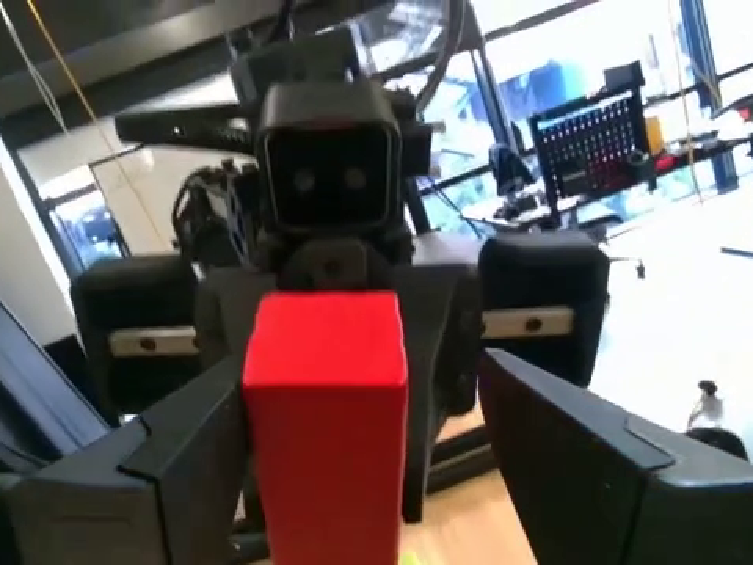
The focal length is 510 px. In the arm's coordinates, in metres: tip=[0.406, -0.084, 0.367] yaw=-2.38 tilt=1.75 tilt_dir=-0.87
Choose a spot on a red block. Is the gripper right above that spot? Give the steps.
Red block: pixel (323, 379)
Spot straight below the gripper: (375, 371)
Error right in the image ≈ -0.009 m
Error up in the image ≈ -0.018 m
Image right, in the arm's axes = (cos(yaw), sin(yaw)) = (cos(-2.38), sin(-2.38)) = (-0.724, -0.690)
Image up, in the arm's axes = (-sin(yaw), cos(yaw)) = (0.690, -0.724)
Move = error right · image right + error up · image up = -0.009 · (-0.724, -0.690) + (-0.018) · (0.690, -0.724) = (-0.006, 0.019) m
New position = tip + move = (0.406, -0.084) + (-0.006, 0.019) = (0.400, -0.065) m
Distance to move = √((-0.006)² + 0.019²) = 0.01992 m
Lined up (within 0.02 m)? 0.01992 < 0.02, so yes
